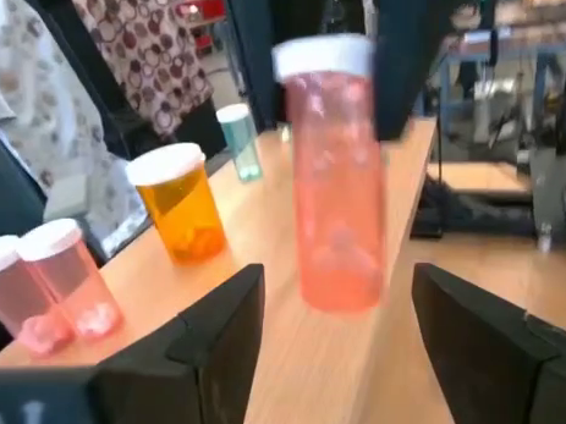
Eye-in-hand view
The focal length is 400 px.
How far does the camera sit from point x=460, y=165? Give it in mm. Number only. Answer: 591
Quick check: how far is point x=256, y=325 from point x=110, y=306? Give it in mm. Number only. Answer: 155
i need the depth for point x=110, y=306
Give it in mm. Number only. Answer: 216
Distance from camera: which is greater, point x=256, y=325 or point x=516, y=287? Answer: point x=516, y=287
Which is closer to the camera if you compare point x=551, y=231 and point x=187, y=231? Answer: point x=187, y=231
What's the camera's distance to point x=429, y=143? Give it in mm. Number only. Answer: 341
